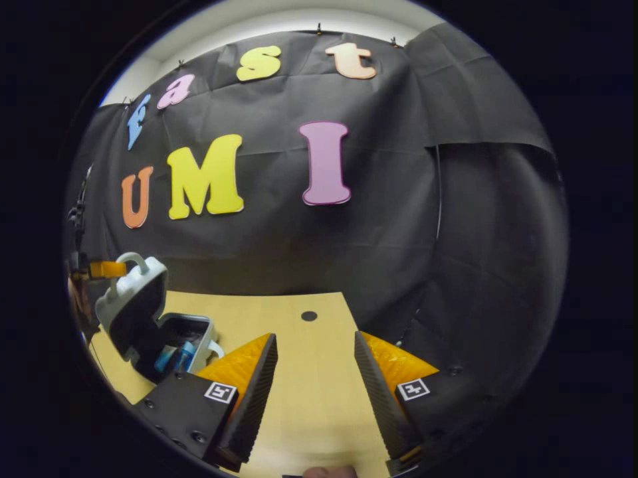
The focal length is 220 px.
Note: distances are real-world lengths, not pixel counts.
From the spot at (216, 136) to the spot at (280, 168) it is 29.8cm.
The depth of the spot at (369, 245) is 80.5cm.
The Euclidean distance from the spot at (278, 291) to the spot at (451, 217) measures 75.3cm.
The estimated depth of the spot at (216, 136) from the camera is 67.1cm.
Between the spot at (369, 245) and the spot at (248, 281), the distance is 48.6cm.
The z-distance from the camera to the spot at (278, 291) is 81.6cm.
